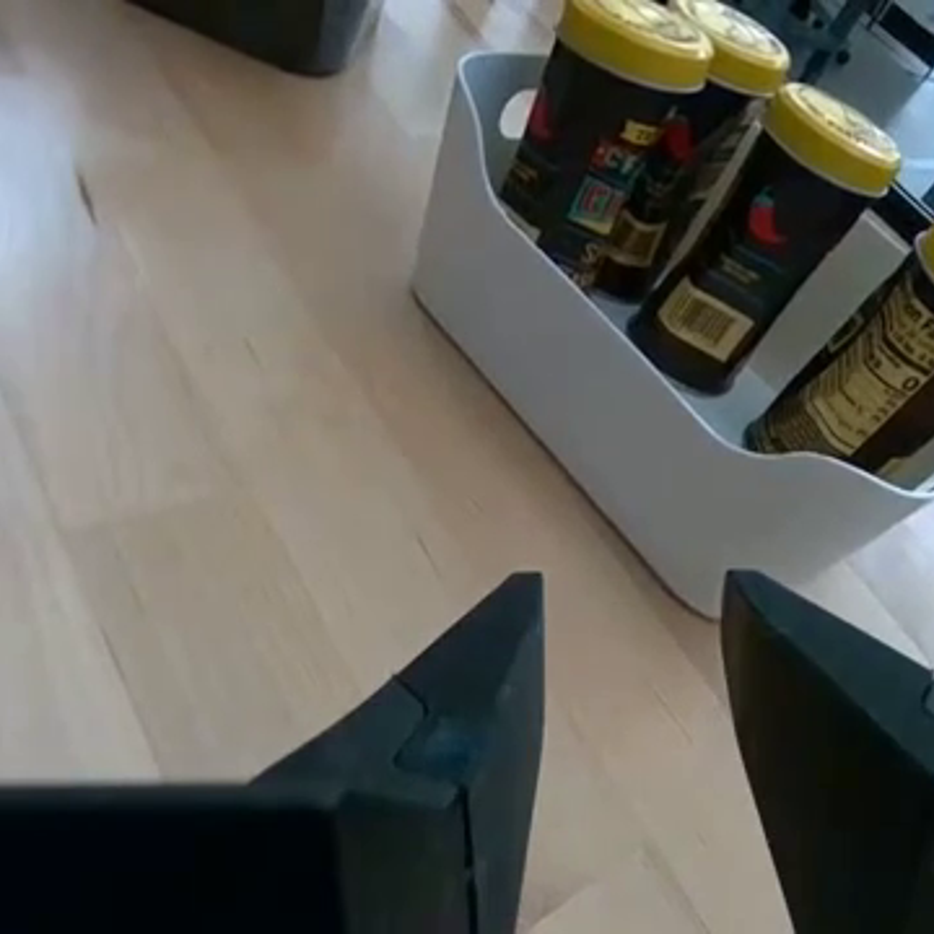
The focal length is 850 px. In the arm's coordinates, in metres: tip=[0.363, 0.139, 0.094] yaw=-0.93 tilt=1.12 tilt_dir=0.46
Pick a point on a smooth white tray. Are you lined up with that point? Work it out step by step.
Smooth white tray: pixel (714, 507)
Where the gripper would land if lowered straight down: (437, 862)
Offset right in the image ≈ 0.062 m
Offset up in the image ≈ 0.093 m
Image right, in the arm's axes = (cos(yaw), sin(yaw)) = (cos(-0.93), sin(-0.93)) = (0.598, -0.802)
Image up, in the arm's axes = (-sin(yaw), cos(yaw)) = (0.802, 0.598)
Move = offset right * image right + offset up * image up = 0.062 * (0.598, -0.802) + 0.093 * (0.802, 0.598) = (0.112, 0.006) m
Target = tip + move = (0.363, 0.139) + (0.112, 0.006) = (0.475, 0.145) m
Length of the move = sqrt(0.112^2 + 0.006^2) = 0.112 m
Lined up (within 0.02 m)? 0.112 >= 0.02, so no
